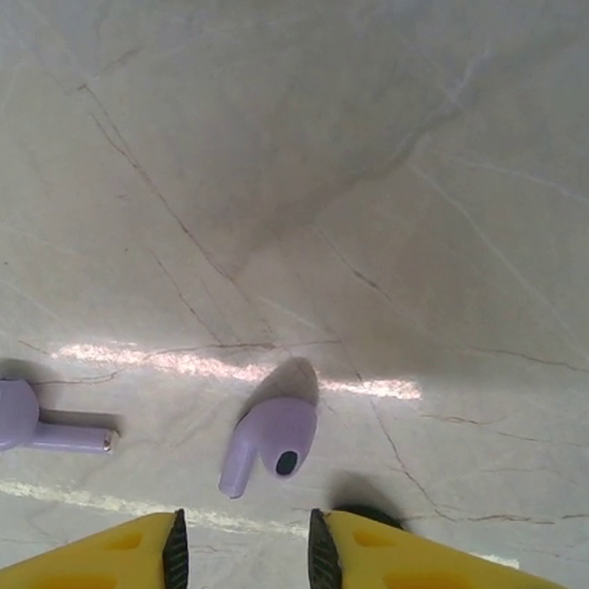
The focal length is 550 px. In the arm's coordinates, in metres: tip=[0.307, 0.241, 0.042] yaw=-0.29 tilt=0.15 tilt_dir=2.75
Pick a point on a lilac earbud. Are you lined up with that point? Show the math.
Lilac earbud: pixel (277, 429)
Where the gripper would land: (260, 465)
Error right in the image ≈ 0.003 m
Error up in the image ≈ 0.006 m
Image right, in the arm's axes = (cos(yaw), sin(yaw)) = (cos(-0.29), sin(-0.29)) = (0.958, -0.286)
Image up, in the arm's axes = (-sin(yaw), cos(yaw)) = (0.286, 0.958)
Move = error right * image right + error up * image up = 0.003 * (0.958, -0.286) + 0.006 * (0.286, 0.958) = (0.005, 0.005) m
New position = tip + move = (0.307, 0.241) + (0.005, 0.005) = (0.312, 0.246) m
Length of the move = sqrt(0.005^2 + 0.005^2) = 0.007 m
Lined up (within 0.02 m)? 0.007 < 0.02, so yes
